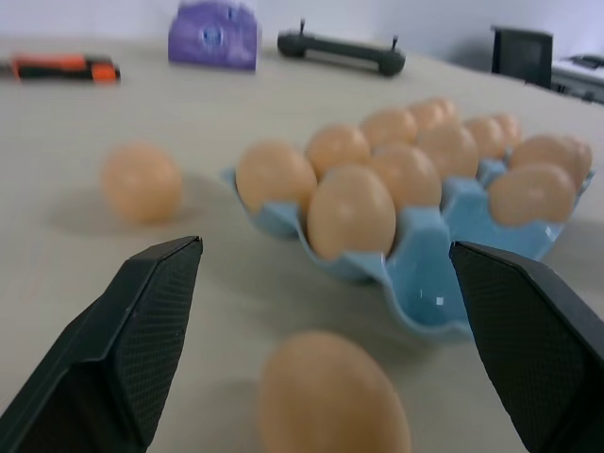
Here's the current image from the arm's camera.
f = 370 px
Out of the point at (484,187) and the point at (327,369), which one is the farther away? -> The point at (484,187).
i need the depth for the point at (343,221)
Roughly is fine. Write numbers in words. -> Sixteen centimetres.
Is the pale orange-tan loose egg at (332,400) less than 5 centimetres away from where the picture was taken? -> No.
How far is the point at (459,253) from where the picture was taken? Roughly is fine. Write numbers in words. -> Ten centimetres.
